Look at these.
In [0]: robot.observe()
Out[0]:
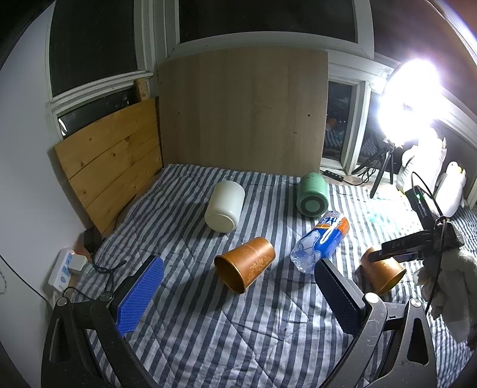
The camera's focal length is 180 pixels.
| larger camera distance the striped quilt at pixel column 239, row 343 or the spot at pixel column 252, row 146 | the spot at pixel column 252, row 146 |
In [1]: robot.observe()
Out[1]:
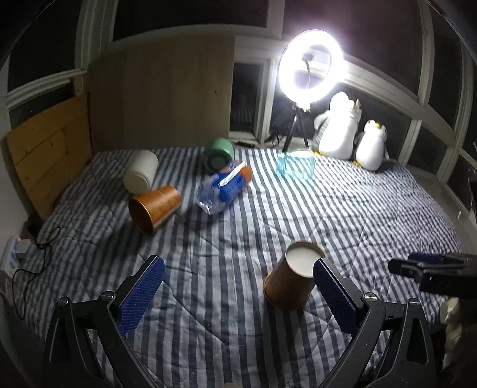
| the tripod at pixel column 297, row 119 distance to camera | 0.580 metres |
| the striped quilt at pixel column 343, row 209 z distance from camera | 0.406 metres |
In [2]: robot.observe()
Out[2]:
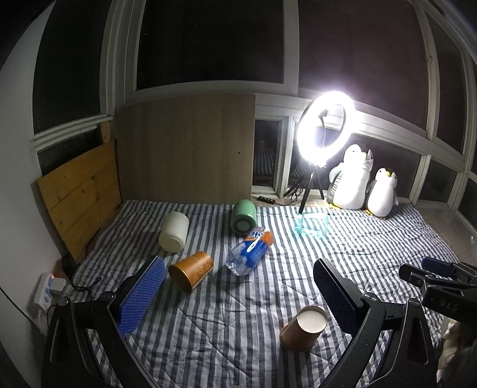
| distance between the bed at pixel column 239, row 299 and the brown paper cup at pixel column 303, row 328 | 0.167 metres |
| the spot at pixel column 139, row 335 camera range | 0.248 metres |
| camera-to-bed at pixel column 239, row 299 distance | 0.354 metres |
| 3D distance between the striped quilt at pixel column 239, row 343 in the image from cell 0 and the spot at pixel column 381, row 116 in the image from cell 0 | 0.558 metres |
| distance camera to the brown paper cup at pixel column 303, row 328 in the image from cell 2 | 0.219 metres |
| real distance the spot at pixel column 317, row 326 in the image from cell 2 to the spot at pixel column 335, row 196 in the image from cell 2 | 0.601 metres |
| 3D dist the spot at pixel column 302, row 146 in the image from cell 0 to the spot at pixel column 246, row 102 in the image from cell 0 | 0.208 metres |
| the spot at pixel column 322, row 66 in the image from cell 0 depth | 0.360 metres |
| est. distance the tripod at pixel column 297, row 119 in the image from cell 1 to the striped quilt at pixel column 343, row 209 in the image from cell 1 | 0.360 metres |
